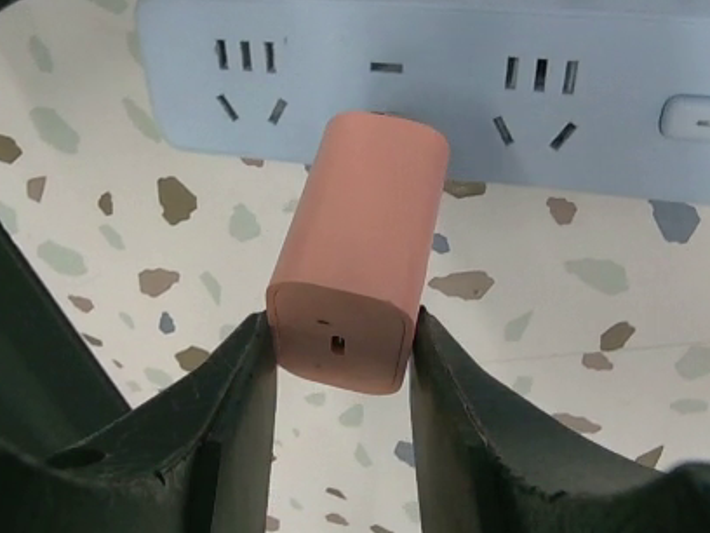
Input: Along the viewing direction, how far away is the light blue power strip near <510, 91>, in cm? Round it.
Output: 15 cm from the camera.
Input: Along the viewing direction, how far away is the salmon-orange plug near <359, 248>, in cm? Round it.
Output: 12 cm from the camera.
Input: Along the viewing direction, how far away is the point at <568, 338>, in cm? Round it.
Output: 23 cm from the camera.
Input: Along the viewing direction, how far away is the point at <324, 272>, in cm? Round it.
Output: 12 cm from the camera.
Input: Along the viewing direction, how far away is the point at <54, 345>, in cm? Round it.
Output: 30 cm from the camera.
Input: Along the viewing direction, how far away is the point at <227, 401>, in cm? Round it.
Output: 9 cm from the camera.
